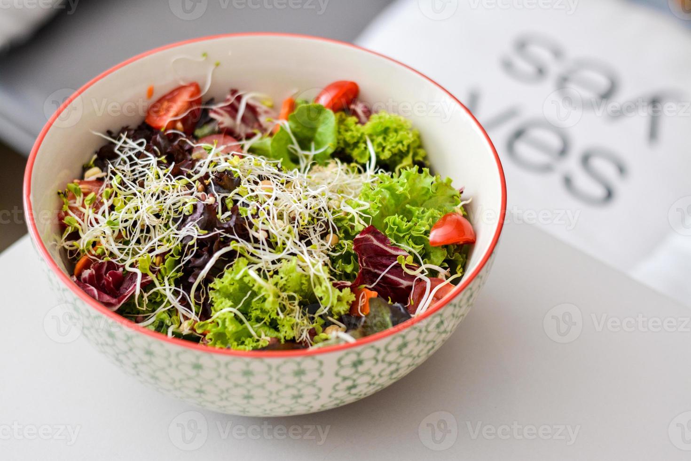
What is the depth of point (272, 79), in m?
0.684
